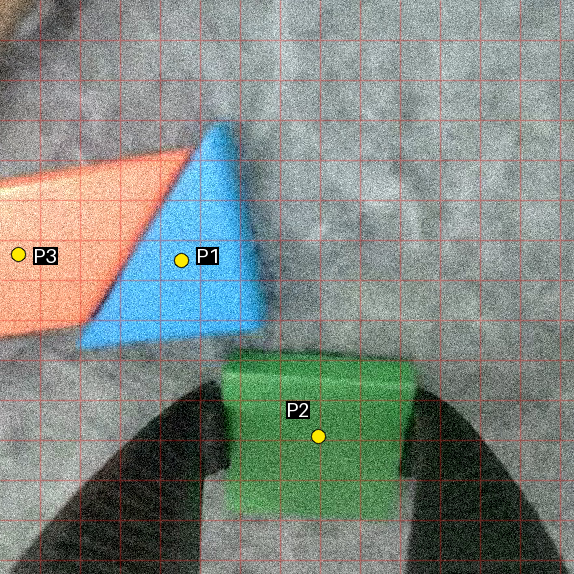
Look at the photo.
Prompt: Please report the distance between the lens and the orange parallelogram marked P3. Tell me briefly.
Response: About 9.6 cm.

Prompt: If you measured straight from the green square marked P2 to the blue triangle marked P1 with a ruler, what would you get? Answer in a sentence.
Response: My estimate is 4.2 cm.

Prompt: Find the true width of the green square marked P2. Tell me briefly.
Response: Roughly 3.3 cm.

